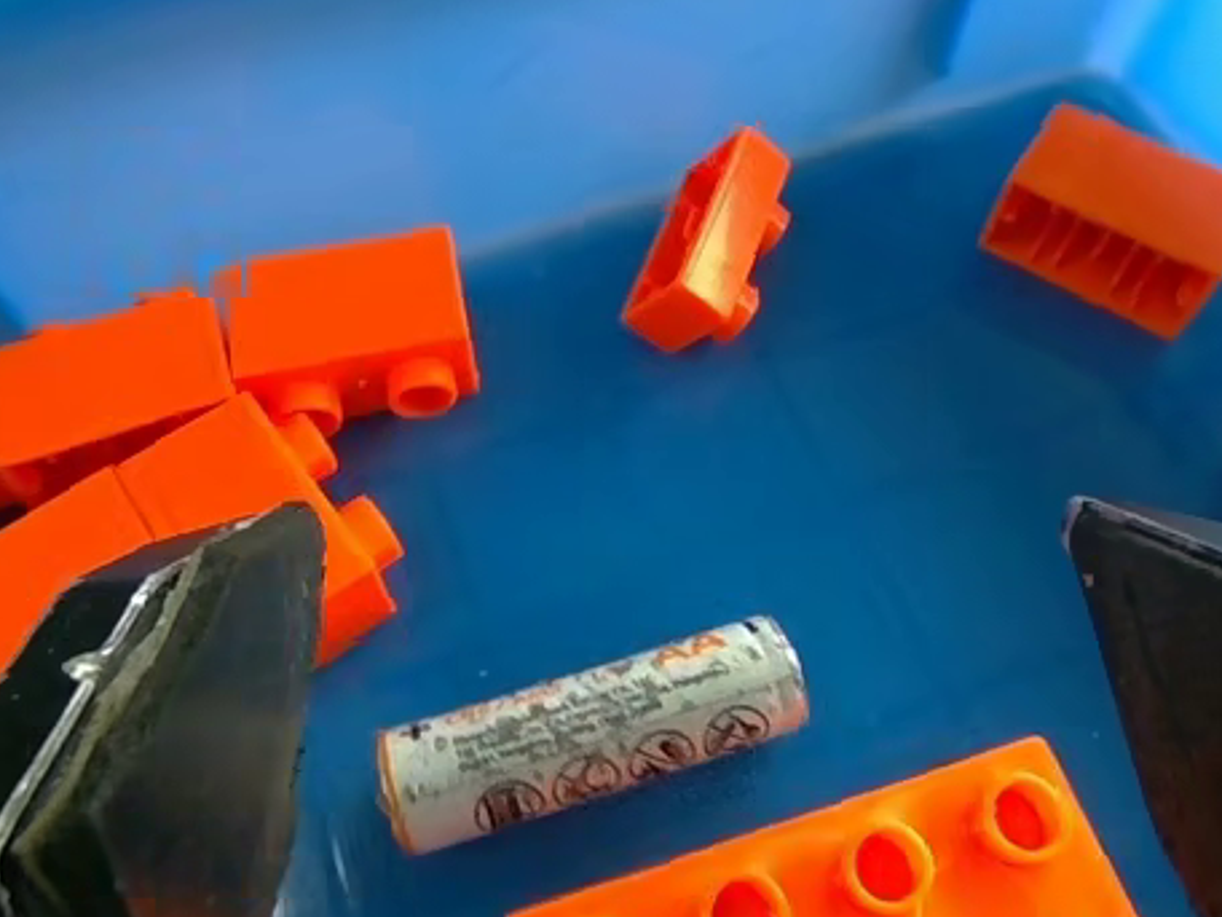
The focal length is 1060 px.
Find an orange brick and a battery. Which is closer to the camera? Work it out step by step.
Orange brick: at (1116, 218), depth ~ 14.6 cm
Battery: at (486, 768), depth ~ 11.6 cm
Comparison: 11.6 < 14.6
Closer to the camera: battery
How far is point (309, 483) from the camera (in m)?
0.127
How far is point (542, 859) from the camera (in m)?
0.120
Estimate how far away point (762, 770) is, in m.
0.125
